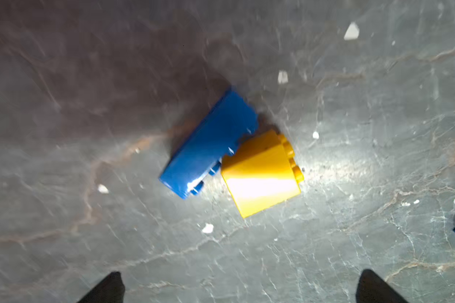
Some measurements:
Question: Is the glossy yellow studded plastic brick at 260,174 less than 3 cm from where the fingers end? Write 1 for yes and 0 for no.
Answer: 0

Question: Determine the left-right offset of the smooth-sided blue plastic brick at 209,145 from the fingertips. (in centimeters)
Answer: 1.5 cm to the left

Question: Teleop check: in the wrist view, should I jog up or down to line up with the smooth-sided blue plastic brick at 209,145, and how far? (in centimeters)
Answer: 2.6 cm up

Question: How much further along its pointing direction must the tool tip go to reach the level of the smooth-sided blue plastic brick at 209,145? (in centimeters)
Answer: 6.0 cm

